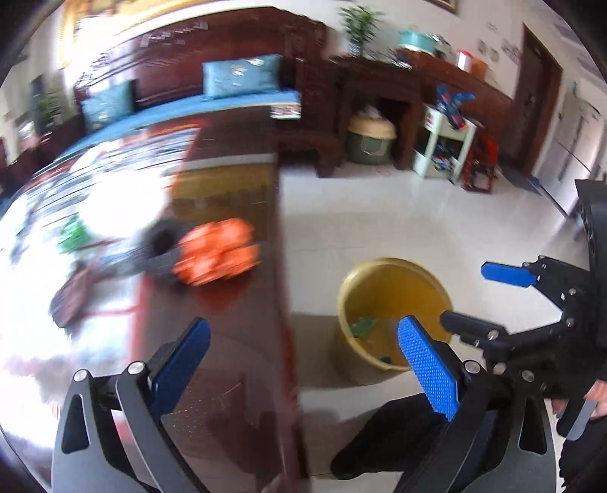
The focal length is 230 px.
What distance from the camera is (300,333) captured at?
688mm

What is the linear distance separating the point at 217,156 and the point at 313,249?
1.994ft

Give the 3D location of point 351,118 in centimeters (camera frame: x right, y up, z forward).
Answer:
(28.8, 83.2, 124.5)

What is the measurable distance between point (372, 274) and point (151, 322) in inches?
19.74

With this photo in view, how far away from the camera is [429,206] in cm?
119.7

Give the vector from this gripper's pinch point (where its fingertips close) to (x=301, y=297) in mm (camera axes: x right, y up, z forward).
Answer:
(-13, -114, 641)

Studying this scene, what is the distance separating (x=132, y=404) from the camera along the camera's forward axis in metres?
0.04

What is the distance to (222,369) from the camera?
0.473ft

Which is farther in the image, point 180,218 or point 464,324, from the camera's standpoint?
point 180,218

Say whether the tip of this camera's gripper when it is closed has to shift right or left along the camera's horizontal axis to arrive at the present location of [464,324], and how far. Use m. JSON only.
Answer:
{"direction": "right", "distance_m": 0.108}

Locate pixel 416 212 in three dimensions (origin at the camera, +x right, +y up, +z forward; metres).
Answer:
(0.602, 0.221, 1.150)

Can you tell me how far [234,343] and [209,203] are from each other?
183 millimetres

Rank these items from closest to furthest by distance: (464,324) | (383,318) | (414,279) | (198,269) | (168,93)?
(464,324)
(198,269)
(414,279)
(383,318)
(168,93)

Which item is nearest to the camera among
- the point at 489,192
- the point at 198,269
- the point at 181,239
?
the point at 198,269

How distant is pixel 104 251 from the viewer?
0.675ft

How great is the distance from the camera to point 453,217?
45.55 inches

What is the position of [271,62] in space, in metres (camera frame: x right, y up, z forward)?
(-0.211, 1.218, 1.105)

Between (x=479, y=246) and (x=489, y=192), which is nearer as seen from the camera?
(x=479, y=246)

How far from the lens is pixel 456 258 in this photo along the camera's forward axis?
3.086 feet

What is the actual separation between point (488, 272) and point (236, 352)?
0.23 m

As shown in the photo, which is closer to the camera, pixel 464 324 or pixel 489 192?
pixel 464 324

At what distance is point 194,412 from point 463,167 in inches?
77.26

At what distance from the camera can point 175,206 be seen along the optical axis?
26.4 cm

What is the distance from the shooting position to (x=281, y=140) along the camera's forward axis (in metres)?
1.08

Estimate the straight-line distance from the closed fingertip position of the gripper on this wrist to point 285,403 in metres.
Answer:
0.07

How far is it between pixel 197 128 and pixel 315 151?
33.83 inches

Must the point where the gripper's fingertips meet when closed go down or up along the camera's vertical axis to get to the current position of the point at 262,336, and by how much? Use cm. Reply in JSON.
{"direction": "down", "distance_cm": 2.7}
